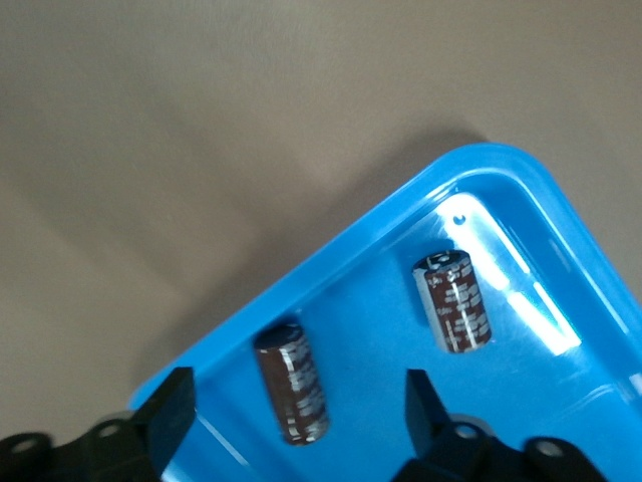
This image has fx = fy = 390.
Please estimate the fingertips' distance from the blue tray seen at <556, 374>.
157 millimeters
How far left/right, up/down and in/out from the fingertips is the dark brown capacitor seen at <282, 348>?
left 12 millimeters; up 4 millimeters; forward 41 millimeters
